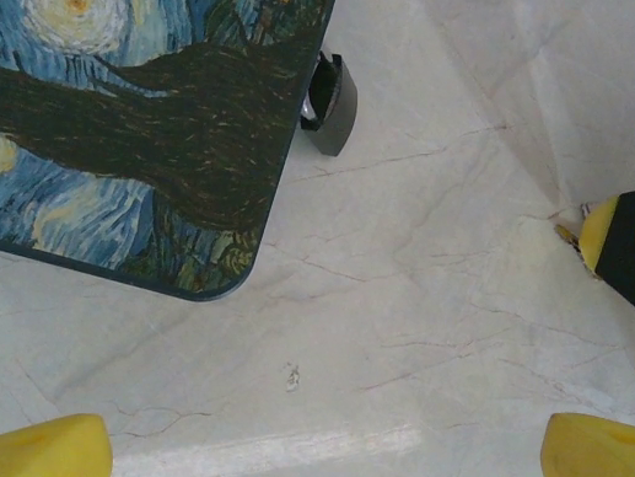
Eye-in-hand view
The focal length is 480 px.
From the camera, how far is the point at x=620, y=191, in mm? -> 264 mm
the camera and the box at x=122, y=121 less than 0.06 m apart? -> No
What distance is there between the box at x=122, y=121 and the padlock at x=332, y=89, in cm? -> 8.8 cm
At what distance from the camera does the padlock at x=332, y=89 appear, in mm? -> 184 mm
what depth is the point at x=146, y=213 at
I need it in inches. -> 4.8 in
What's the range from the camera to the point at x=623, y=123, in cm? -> 26.4 cm
